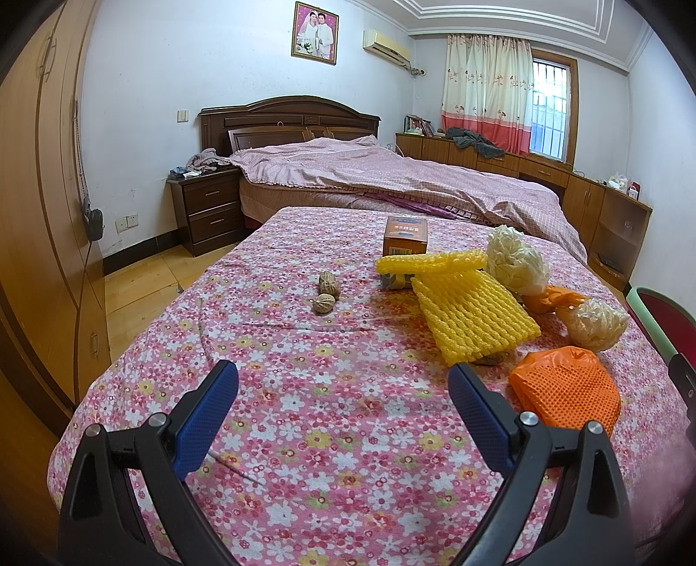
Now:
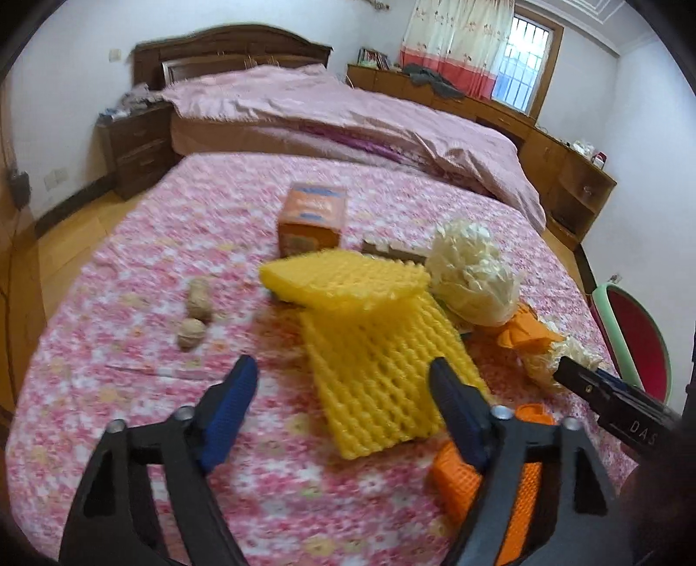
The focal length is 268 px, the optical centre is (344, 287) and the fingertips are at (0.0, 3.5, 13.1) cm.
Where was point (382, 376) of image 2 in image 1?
[466, 311]
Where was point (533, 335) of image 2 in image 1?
[564, 293]
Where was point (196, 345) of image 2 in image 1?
[328, 312]
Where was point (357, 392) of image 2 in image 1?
[452, 317]
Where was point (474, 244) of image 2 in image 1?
[511, 237]
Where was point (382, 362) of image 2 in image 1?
[465, 304]
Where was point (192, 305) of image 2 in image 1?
[326, 285]
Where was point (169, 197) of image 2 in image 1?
[279, 231]
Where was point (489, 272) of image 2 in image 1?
[524, 253]
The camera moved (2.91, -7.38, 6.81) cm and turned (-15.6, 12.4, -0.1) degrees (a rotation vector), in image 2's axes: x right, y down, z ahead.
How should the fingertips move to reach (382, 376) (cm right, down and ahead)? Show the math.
Match in image 1: (466, 311)
Lens distortion: small
With the camera's turn undone = (466, 311) rotated by (15.6, -12.4, 0.1) degrees = (402, 238)
Parallax in y = 238 - 376 = -138 px
Pixels from centre = 238 - 287 = -49 px
Depth = (focal length * move down - pixels from centre * move ahead) / parallax = (268 * (-7.38) - (-49) * 6.81) / (-138) = (-1977.84 - (-333.69)) / (-138) = -1644.15 / (-138) = 11.9 cm
Right of the camera ≈ 1.8 cm
Down from the camera ≈ 4.1 cm
From the fingertips = (right, down, depth) - fingertips = (1.8, 4.1, 11.9) - (0.0, 3.5, 13.1) = (1.8, 0.6, -1.2) cm
If I closed now, would that point be between the fingertips? yes
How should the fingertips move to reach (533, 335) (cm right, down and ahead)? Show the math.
Match in image 1: (564, 293)
Lens distortion: noticeable, but triangulation still works here
With the camera's turn undone = (564, 293) rotated by (15.6, -12.4, 0.1) degrees = (485, 223)
Parallax in y = 223 - 335 = -112 px
Pixels from centre = 223 - 287 = -64 px
Depth = (focal length * move down - pixels from centre * move ahead) / parallax = (268 * (-7.38) - (-64) * 6.81) / (-112) = (-1977.84 - (-435.84)) / (-112) = -1542 / (-112) = 13.8 cm
Right of the camera ≈ 12.1 cm
Down from the camera ≈ 3.1 cm
From the fingertips = (right, down, depth) - fingertips = (12.1, 3.1, 13.8) - (0.0, 3.5, 13.1) = (12.1, -0.4, 0.7) cm
If I closed now, would that point be between the fingertips? no
